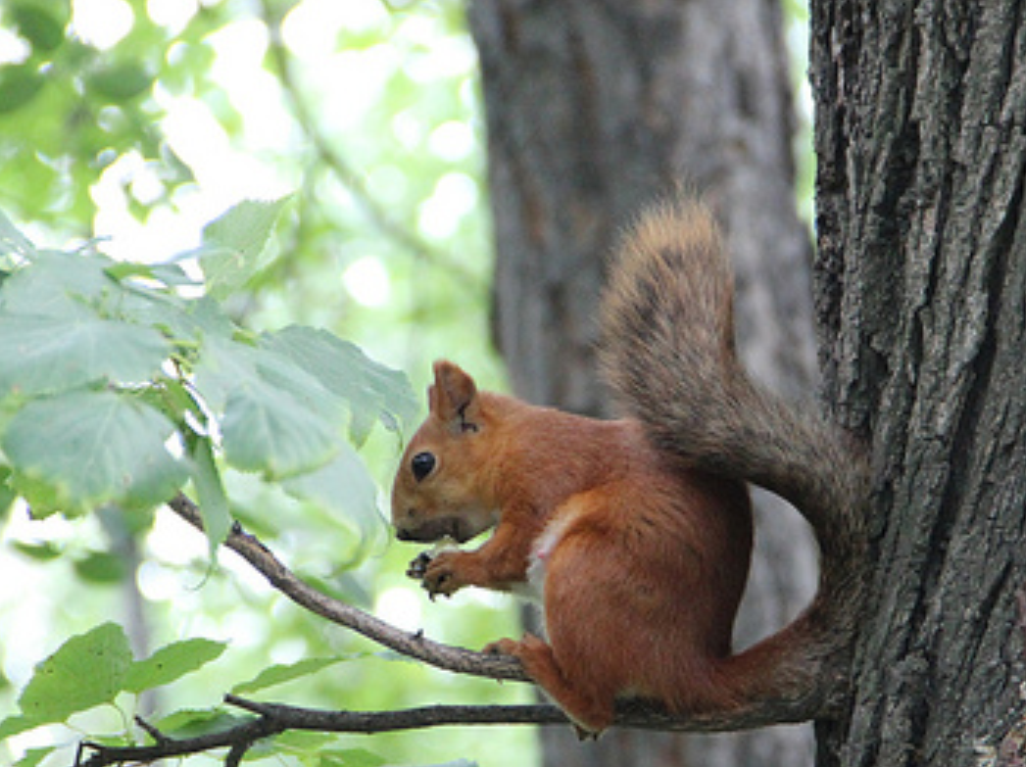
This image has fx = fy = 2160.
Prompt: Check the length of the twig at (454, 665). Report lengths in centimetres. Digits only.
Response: 25.9

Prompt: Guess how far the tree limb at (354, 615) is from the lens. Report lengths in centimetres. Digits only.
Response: 83.4

